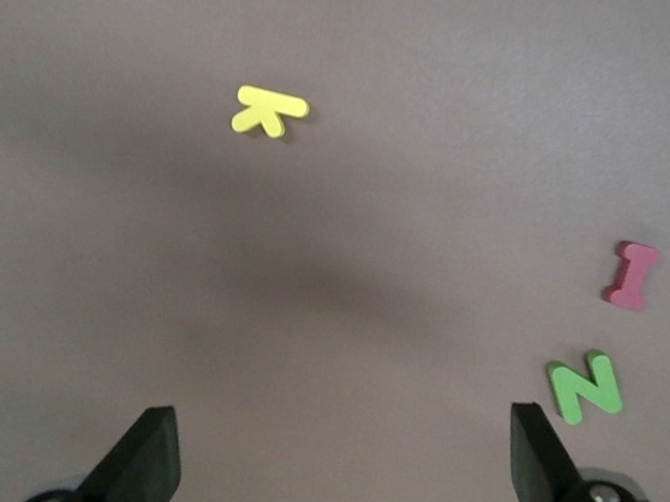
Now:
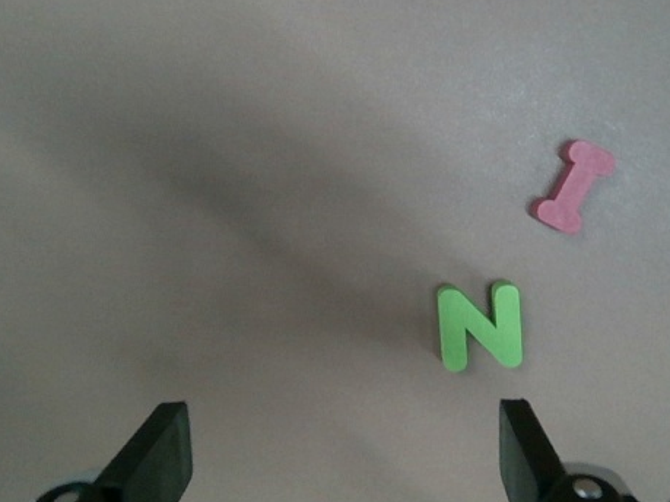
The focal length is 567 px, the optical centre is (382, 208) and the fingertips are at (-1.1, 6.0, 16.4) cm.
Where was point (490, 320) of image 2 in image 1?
[592, 383]
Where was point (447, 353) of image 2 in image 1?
[566, 412]
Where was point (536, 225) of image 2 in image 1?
[611, 307]
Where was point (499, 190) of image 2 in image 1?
[578, 286]
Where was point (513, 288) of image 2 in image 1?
[604, 356]
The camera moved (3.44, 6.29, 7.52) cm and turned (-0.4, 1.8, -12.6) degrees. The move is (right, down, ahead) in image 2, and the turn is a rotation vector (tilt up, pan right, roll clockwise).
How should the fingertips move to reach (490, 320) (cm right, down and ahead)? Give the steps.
Same point in image 1: (592, 383)
Lens distortion: small
With the camera's turn undone = (592, 383) rotated by (0.4, -1.8, 12.6) degrees = (530, 416)
Parallax in y = 416 - 320 = 96 px
Pixels from centre = 416 - 208 = 208 px
Depth = (focal length * move down - pixels from centre * move ahead) / parallax = (567 * 6.29 - 208 * 7.52) / 96 = (3566.43 - 1564.16) / 96 = 2002.27 / 96 = 20.9 cm
Right of the camera = (x - centre x) * depth / focal length = (490 - 382) * 20.9 / 567 = 4.0 cm
Down from the camera = (y - centre y) * depth / focal length = (320 - 208) * 20.9 / 567 = 4.1 cm
From the fingertips = (right, down, depth) - fingertips = (4.0, 4.1, 20.9) - (-1.1, 6.0, 16.4) = (5.1, -1.9, 4.5) cm
Would closing now pinch that exact spot? no
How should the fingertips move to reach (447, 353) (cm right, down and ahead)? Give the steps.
Same point in image 1: (566, 412)
Lens distortion: small
With the camera's turn undone = (566, 412) rotated by (0.4, -1.8, 12.6) degrees = (498, 439)
Parallax in y = 439 - 353 = 86 px
Pixels from centre = 439 - 208 = 231 px
Depth = (focal length * move down - pixels from centre * move ahead) / parallax = (567 * 6.29 - 231 * 7.52) / 86 = (3566.43 - 1737.12) / 86 = 1829.31 / 86 = 21.3 cm
Right of the camera = (x - centre x) * depth / focal length = (447 - 382) * 21.3 / 567 = 2.4 cm
Down from the camera = (y - centre y) * depth / focal length = (353 - 208) * 21.3 / 567 = 5.4 cm
From the fingertips = (right, down, depth) - fingertips = (2.4, 5.4, 21.3) - (-1.1, 6.0, 16.4) = (3.5, -0.6, 4.9) cm
Would closing now pinch that exact spot? no
